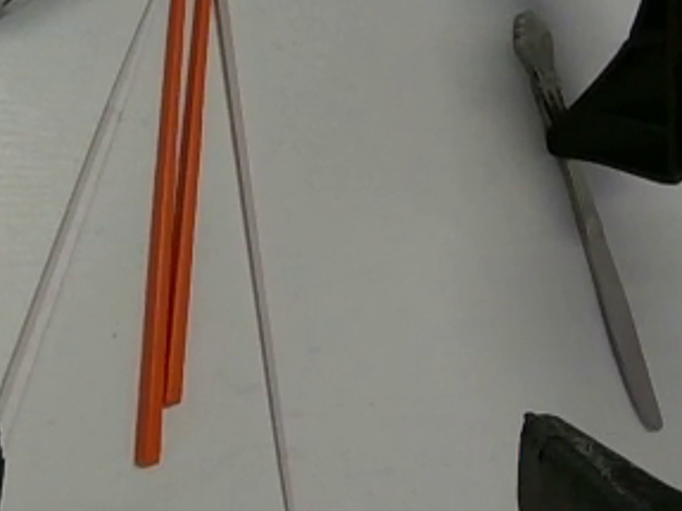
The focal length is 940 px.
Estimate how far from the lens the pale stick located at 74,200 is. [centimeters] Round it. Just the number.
30

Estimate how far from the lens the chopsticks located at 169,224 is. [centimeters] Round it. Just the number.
33

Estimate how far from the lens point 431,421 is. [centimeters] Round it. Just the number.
40

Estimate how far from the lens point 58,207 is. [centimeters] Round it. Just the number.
30

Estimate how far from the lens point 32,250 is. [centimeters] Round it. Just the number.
30

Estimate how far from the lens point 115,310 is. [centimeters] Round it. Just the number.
31

